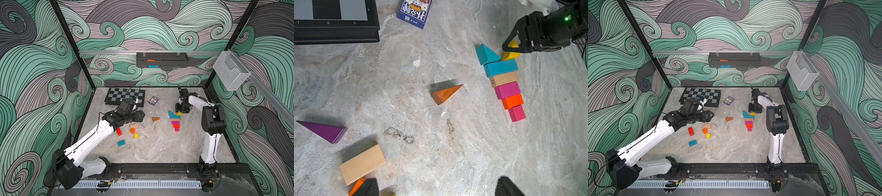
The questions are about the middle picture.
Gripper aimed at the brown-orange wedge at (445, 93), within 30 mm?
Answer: No
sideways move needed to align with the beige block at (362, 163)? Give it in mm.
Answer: Left 107 mm
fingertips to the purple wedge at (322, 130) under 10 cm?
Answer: No
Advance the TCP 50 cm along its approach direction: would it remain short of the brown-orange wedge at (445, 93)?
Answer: No
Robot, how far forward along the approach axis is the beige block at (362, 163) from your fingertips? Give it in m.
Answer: Roughly 0.108 m
